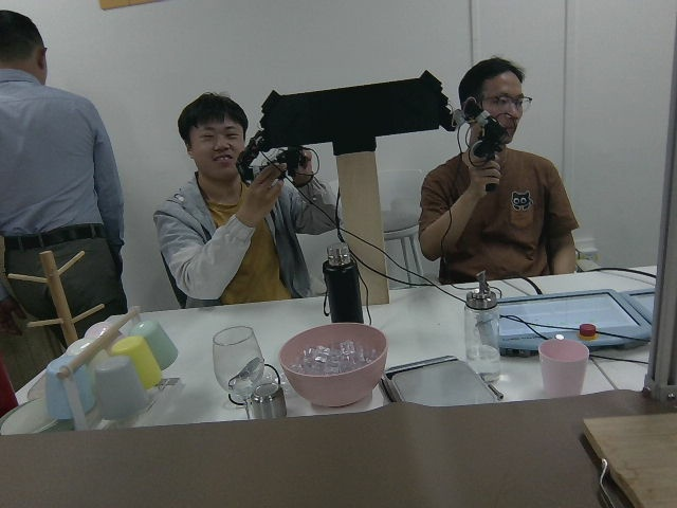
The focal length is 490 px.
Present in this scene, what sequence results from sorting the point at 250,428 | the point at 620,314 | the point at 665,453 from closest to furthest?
1. the point at 665,453
2. the point at 250,428
3. the point at 620,314

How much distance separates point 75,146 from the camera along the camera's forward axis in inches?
59.90

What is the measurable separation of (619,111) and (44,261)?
2.45 metres

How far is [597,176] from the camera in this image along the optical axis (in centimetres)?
243.4

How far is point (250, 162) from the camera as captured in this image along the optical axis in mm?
1250

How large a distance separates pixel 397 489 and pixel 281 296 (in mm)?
1090

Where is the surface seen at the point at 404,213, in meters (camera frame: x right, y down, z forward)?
(0.313, -0.208, 2.354)

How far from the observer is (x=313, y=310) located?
1.29 meters

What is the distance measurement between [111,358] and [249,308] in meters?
0.58

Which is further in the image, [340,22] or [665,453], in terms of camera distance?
[340,22]

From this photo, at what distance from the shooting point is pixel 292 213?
154.1 centimetres

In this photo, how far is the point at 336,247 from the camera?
3.361ft

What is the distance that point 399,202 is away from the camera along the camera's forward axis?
7.846ft

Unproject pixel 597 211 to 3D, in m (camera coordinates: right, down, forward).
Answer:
(1.307, -0.231, 2.490)

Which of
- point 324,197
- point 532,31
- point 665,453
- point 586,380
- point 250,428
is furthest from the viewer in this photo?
point 532,31

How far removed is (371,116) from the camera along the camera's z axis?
113.3 cm

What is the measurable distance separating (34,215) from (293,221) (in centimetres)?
77.4

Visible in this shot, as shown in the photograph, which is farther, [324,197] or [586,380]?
[324,197]

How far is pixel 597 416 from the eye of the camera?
0.60m

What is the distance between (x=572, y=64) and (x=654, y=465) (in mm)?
2233

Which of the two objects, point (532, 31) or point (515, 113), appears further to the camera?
point (532, 31)

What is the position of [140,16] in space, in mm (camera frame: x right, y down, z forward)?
(-940, -1136, 2318)

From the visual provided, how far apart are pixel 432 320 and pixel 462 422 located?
530 mm
